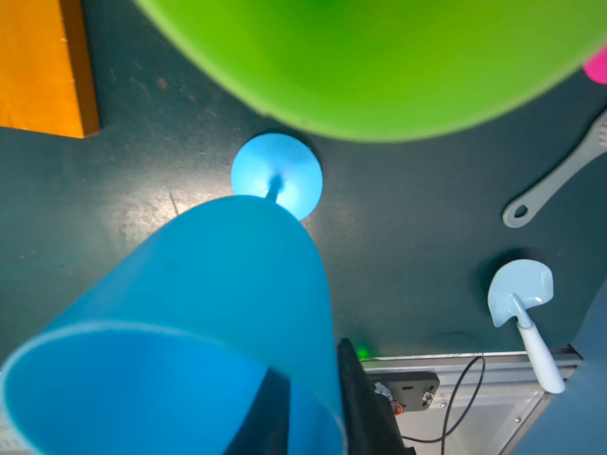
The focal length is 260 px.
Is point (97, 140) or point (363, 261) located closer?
point (97, 140)

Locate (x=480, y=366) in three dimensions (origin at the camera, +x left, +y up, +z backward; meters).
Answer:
(-0.248, -0.180, -0.361)

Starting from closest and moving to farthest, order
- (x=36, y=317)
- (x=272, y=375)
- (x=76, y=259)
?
1. (x=272, y=375)
2. (x=76, y=259)
3. (x=36, y=317)

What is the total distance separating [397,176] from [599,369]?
0.41 metres

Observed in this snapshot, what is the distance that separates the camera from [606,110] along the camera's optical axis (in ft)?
0.67

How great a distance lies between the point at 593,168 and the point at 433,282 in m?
0.18

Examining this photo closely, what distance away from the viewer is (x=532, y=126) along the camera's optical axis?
0.21 meters

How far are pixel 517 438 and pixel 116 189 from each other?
2.301 feet

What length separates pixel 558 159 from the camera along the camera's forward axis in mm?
226

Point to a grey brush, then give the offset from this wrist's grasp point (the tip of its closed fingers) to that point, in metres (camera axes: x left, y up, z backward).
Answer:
(590, 154), offset (-0.255, 0.106, -0.122)

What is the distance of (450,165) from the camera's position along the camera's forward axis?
221mm

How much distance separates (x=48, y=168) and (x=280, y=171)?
17.8 cm

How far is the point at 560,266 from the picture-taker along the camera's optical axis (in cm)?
28.7

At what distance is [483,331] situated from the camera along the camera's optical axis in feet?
1.08

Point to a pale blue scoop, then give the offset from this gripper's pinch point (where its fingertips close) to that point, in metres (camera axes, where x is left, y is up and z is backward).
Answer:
[522,291], offset (-0.247, -0.022, -0.192)

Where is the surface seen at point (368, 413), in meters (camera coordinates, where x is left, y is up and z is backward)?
(-0.016, -0.043, -0.065)

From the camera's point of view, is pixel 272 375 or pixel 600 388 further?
pixel 600 388

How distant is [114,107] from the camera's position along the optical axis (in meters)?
0.18

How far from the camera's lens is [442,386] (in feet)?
1.23
